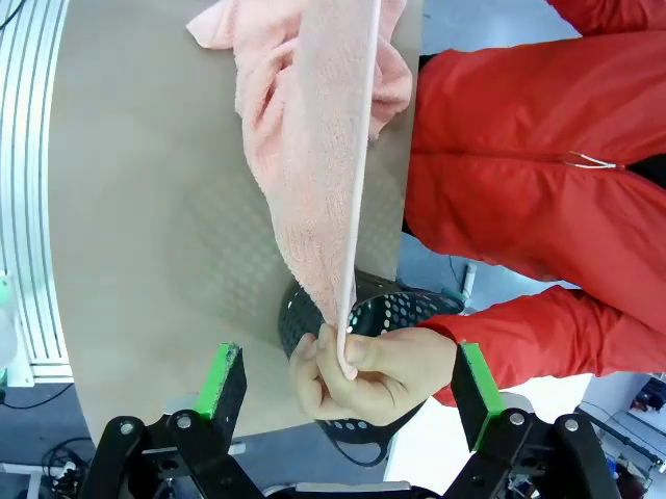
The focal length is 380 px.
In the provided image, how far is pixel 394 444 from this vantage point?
0.888m

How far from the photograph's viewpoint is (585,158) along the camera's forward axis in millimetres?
386

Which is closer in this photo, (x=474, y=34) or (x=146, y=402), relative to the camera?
(x=146, y=402)

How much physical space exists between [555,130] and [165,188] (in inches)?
21.35

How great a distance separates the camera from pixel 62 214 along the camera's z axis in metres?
0.436

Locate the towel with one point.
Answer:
[322, 188]

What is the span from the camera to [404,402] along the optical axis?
25.6cm

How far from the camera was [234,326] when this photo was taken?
23.67 inches

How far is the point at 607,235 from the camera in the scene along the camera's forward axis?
37.6cm

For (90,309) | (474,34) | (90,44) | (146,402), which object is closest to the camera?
(90,44)

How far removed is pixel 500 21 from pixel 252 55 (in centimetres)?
200.5

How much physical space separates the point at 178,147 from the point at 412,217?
0.450 meters

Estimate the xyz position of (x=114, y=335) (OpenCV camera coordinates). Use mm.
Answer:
(-346, 124, 513)

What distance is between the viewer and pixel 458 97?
0.556 m

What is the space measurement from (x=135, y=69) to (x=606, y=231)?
2.157 ft

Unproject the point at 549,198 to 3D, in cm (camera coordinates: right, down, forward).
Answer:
(28.1, -7.6, 43.2)

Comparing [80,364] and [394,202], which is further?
[394,202]

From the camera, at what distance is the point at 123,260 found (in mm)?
494
